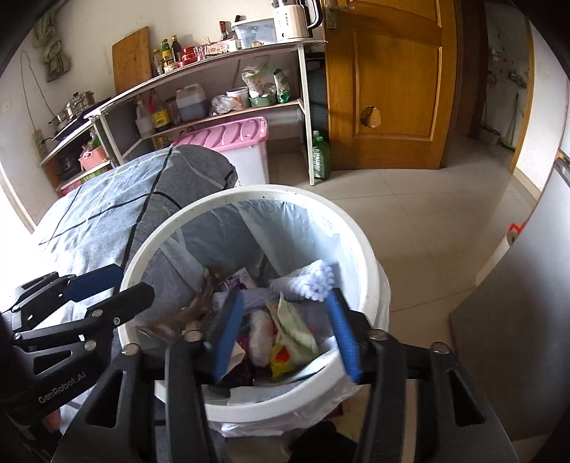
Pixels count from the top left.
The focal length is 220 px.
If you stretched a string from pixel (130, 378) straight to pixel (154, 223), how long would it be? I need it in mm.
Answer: Straight line: 255 millimeters.
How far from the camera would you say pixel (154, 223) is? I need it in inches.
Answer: I'd say 10.2 inches.
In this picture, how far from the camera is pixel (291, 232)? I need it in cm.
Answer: Looks like 26.5 centimeters.
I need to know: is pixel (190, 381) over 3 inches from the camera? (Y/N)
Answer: N
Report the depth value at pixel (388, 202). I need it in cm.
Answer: I'd say 97.8 centimeters.
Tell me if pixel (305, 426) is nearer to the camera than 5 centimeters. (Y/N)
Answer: N
